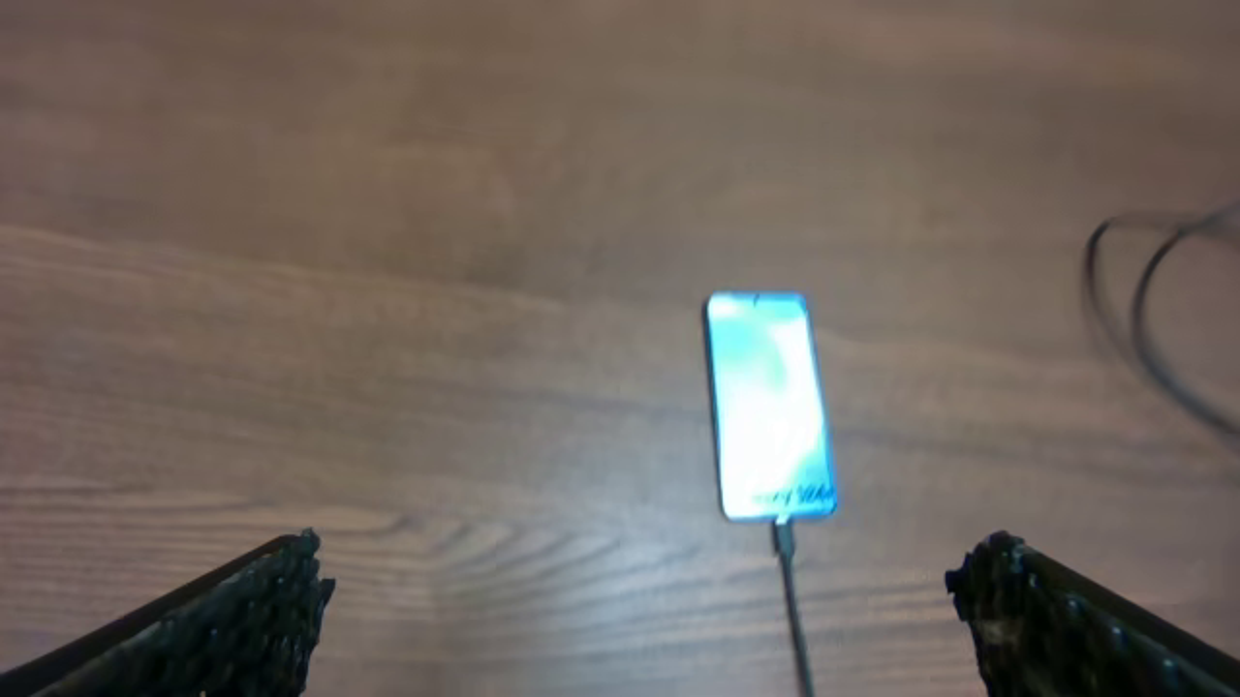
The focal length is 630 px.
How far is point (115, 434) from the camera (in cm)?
38.9
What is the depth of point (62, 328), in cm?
41.2
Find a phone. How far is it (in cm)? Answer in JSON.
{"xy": [772, 444], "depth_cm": 42.0}
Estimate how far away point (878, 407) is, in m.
0.445
